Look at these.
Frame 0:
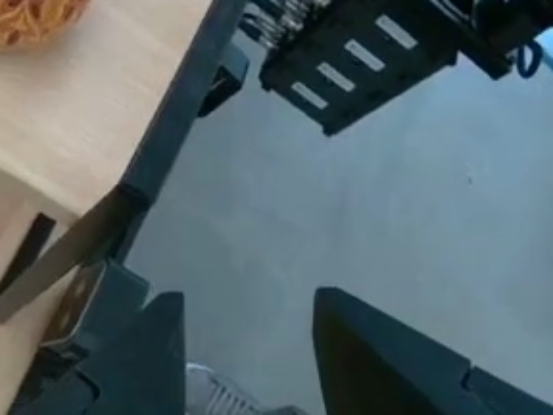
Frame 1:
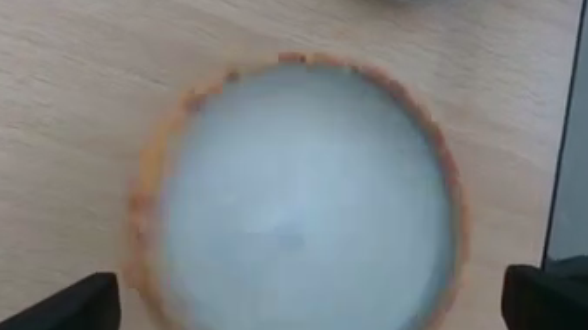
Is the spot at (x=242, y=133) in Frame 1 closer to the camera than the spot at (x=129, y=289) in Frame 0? Yep
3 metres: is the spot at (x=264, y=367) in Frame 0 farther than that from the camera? Nope
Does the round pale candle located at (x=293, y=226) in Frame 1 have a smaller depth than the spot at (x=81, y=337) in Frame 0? Yep
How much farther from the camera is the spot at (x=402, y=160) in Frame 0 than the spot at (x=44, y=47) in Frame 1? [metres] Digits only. 1.83
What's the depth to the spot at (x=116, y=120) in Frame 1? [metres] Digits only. 0.12
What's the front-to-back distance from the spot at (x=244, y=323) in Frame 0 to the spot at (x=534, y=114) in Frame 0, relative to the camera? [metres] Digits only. 1.11
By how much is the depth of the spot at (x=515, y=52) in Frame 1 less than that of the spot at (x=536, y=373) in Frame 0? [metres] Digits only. 1.80
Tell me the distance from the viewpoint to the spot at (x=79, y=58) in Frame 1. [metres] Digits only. 0.12
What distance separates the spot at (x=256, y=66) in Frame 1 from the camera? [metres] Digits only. 0.13
